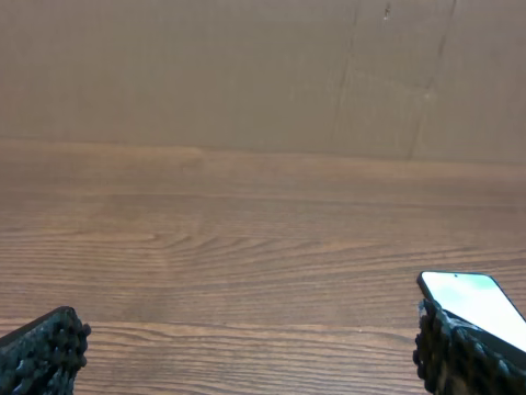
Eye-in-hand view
In the left-right direction, the phone is displaced from the claw by 8.1 inches right.
Along the tool axis, the phone sits beyond the tool tip by 7.5 inches.
